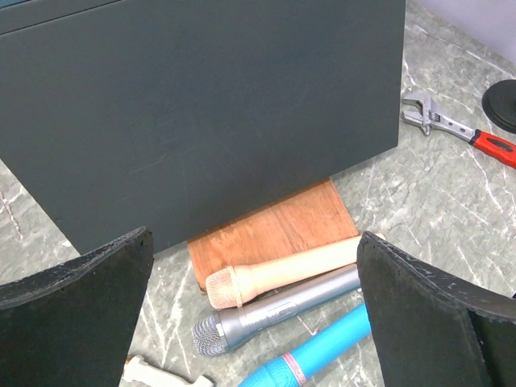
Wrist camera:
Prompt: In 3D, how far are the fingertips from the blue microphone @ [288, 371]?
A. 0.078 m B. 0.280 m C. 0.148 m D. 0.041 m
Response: B. 0.280 m

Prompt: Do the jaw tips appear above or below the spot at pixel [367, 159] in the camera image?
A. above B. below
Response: B. below

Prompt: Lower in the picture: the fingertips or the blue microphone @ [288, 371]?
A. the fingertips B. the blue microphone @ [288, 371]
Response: B. the blue microphone @ [288, 371]

